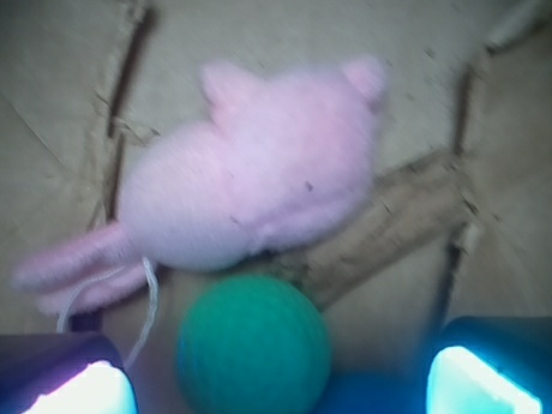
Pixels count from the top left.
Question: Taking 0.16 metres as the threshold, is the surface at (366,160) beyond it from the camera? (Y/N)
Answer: N

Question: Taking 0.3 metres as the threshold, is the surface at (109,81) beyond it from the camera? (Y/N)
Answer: N

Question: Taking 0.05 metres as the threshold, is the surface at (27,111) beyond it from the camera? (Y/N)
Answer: Y

